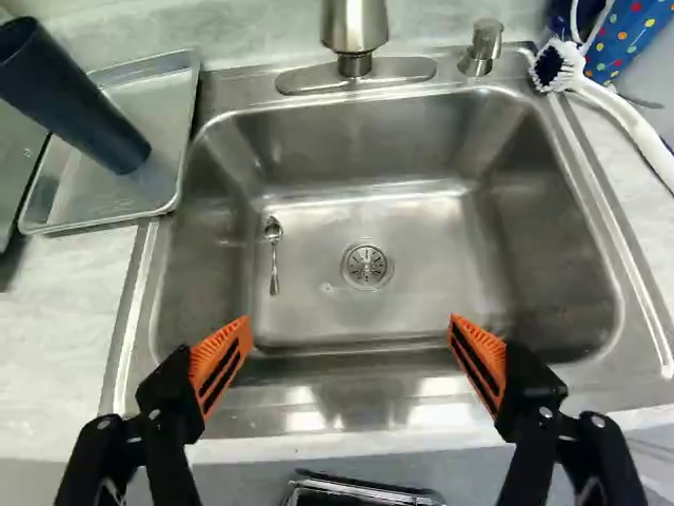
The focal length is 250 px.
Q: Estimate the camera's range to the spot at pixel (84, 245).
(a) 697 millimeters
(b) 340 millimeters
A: (b) 340 millimeters
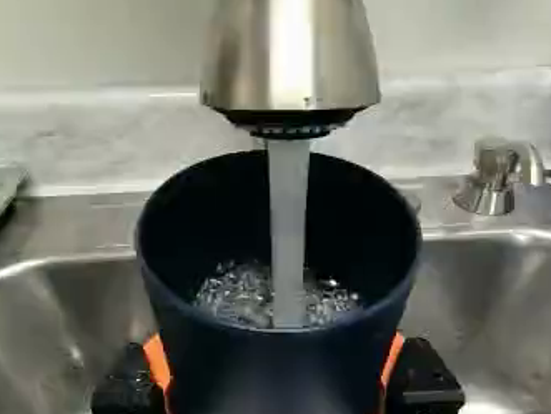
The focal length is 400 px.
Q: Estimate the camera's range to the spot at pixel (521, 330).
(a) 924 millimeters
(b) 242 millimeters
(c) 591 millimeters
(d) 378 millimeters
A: (d) 378 millimeters
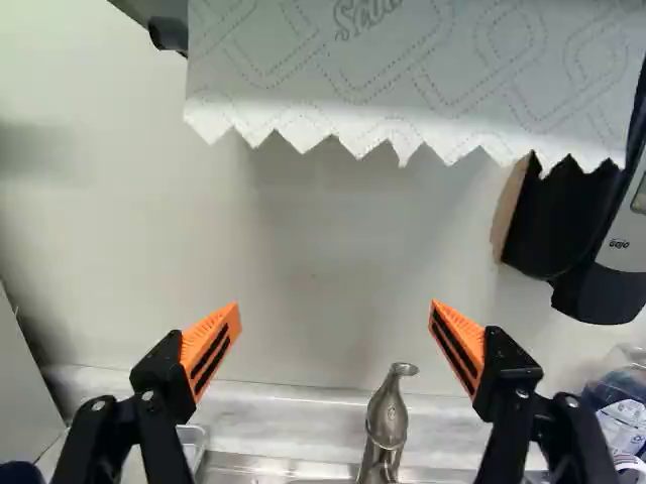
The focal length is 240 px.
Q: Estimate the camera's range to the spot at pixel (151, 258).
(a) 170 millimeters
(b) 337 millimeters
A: (b) 337 millimeters
